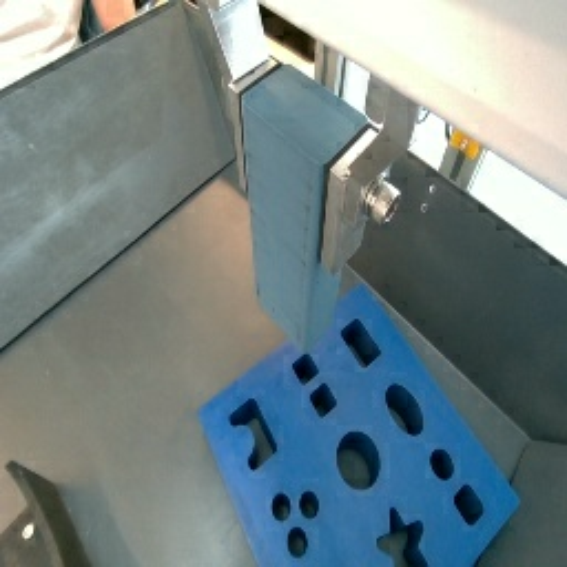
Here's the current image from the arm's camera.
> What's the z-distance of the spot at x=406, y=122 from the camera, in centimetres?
Its depth is about 9.7 cm.
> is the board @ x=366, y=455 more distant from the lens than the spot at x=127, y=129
No.
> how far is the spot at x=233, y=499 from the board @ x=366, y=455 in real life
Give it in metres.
Just about 0.148 m.
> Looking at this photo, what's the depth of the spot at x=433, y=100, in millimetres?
It's 75 mm away.
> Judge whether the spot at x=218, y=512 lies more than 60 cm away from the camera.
No.
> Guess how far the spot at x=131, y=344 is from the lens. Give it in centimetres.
The spot at x=131, y=344 sits about 45.1 cm away.
